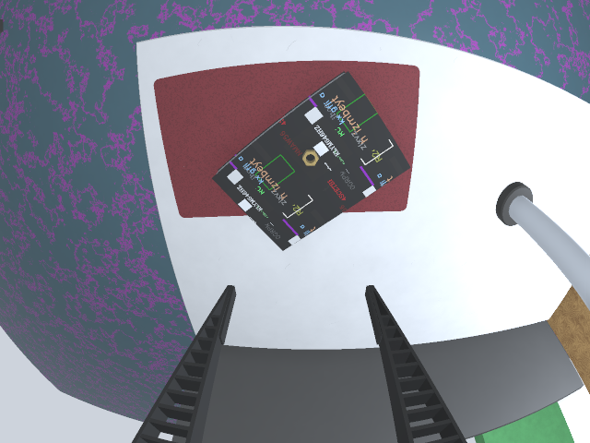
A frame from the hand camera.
<question>how far the nut at (x=310, y=161) from the book at (x=324, y=185)
(Unit: centimetres) Reply in plain English.</question>
<answer>Approximately 4.3 centimeters.</answer>
<question>Tell me the distance from the camera to the book at (x=324, y=185). (Unit: centimetres) Reply in plain English.</question>
<answer>Around 39.9 centimeters.</answer>
<question>Depth reading at point (x=362, y=293) in centimetres? Reply in plain English.</question>
<answer>Maybe 55.9 centimeters.</answer>
